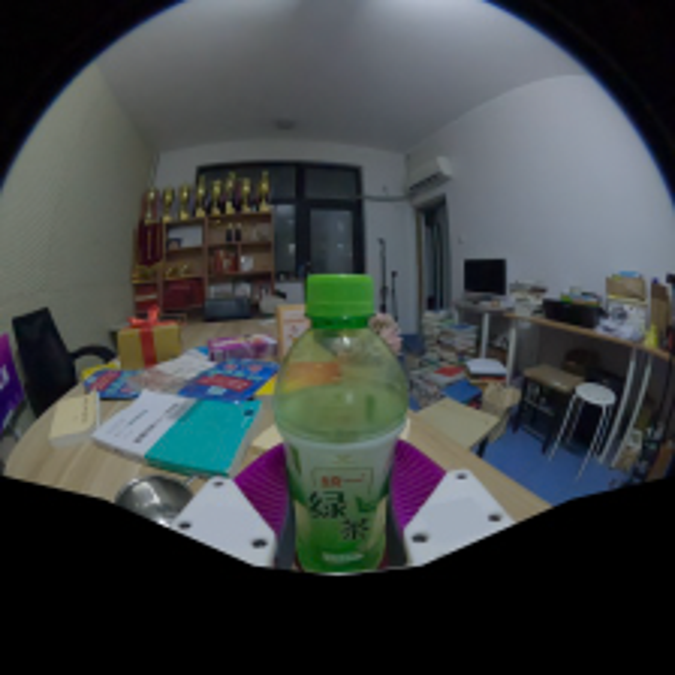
Q1. camera to the tall shelf at pixel (212, 248) longer than camera to the desk at pixel (561, 326)? Return a boolean.
A1. True

Q2. camera to the bottle at pixel (342, 423) longer than camera to the blue-green book at pixel (203, 441)? Return a boolean.
A2. False

Q3. camera to the screen at pixel (483, 278) longer than camera to the bright green cap at pixel (342, 299)? Return a boolean.
A3. True

Q4. camera to the point at (242, 447) longer than camera to the point at (450, 396)? Return a boolean.
A4. False

Q5. camera to the point at (167, 486) longer than camera to the point at (329, 417)? Return a boolean.
A5. True

